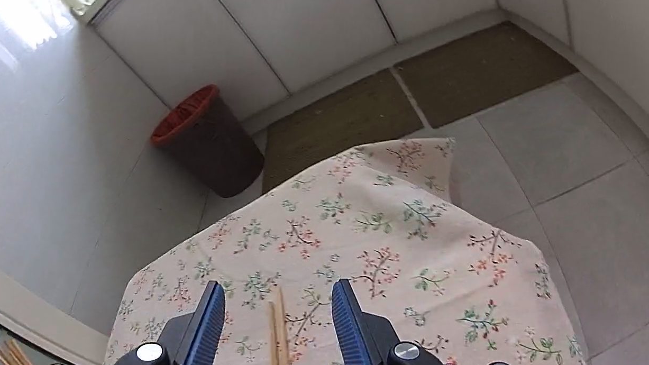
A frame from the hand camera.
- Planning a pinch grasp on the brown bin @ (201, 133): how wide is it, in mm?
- Best guess: 212 mm.
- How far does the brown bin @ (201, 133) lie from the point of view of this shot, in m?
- Its depth is about 0.875 m.
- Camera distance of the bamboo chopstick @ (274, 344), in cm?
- Approximately 31.9 cm.
